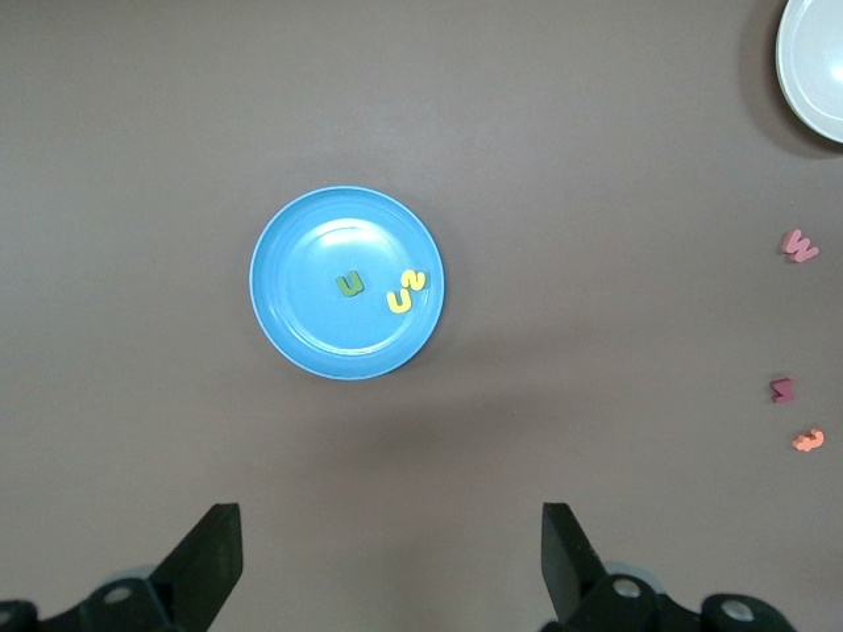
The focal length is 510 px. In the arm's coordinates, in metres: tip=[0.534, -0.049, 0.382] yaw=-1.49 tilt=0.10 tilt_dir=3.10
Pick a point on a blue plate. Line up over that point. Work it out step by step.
Blue plate: pixel (347, 279)
Where the gripper would land: (419, 314)
Offset right in the picture ≈ -0.075 m
Offset up in the picture ≈ 0.037 m
Picture right, in the arm's axes = (cos(yaw), sin(yaw)) = (cos(-1.49), sin(-1.49)) = (0.081, -0.997)
Picture up, in the arm's axes = (-sin(yaw), cos(yaw)) = (0.997, 0.081)
Move = offset right × picture right + offset up × picture up = -0.075 × (0.081, -0.997) + 0.037 × (0.997, 0.081) = (0.031, 0.078) m
Target = tip + move = (0.534, -0.049) + (0.031, 0.078) = (0.565, 0.029) m
Distance to move = √(0.031² + 0.078²) = 0.084 m
Lined up before the move (within 0.02 m)? 0.084 ≥ 0.02, so no
